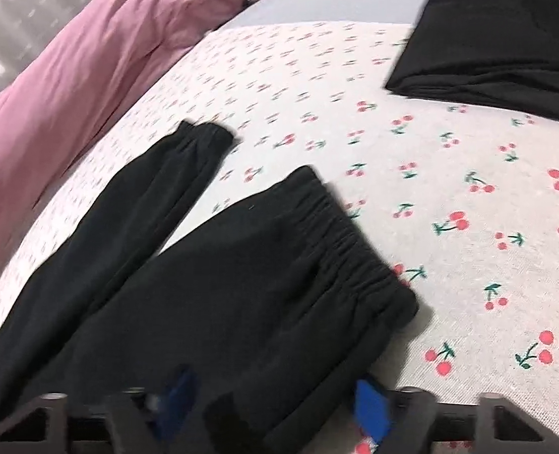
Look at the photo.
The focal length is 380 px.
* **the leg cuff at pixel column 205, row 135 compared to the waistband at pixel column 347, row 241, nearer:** The waistband.
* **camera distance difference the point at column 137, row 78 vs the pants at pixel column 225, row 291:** 18.6 inches.
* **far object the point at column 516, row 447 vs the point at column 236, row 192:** The point at column 236, row 192.
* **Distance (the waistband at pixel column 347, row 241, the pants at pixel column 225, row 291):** 2.4 inches.
